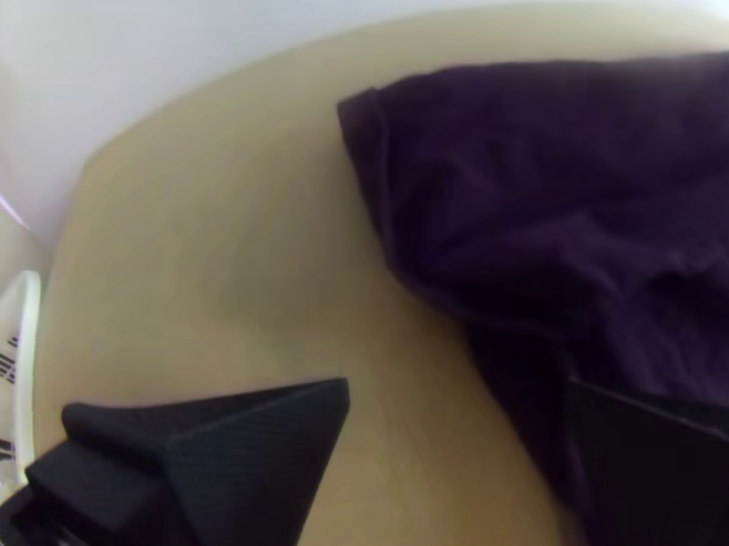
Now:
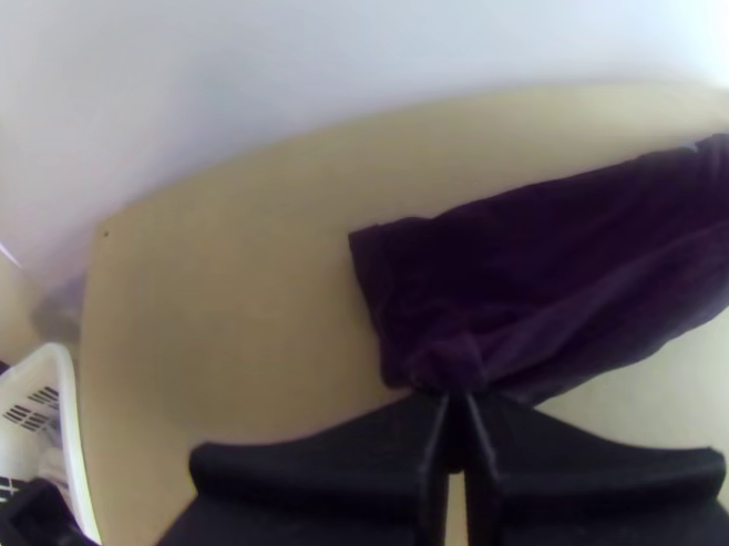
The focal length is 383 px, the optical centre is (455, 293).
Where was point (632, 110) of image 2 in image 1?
[666, 28]
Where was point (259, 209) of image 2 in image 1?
[246, 109]
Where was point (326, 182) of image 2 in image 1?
[322, 76]
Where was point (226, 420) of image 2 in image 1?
[164, 330]
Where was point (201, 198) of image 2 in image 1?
[189, 111]
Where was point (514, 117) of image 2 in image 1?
[538, 22]
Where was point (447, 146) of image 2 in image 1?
[462, 41]
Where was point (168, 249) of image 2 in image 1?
[147, 161]
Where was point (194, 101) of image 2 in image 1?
[196, 32]
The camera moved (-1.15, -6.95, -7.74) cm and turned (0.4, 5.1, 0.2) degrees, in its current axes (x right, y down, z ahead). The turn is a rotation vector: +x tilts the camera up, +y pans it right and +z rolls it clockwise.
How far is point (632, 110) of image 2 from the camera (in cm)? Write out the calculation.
Match in image 1: (666, 28)
Lens distortion: too large to triangulate
Depth by eye ≈ 41.1 cm
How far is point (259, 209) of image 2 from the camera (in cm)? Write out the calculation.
Match in image 1: (246, 109)
Lens distortion: too large to triangulate
Depth by eye ≈ 31.0 cm
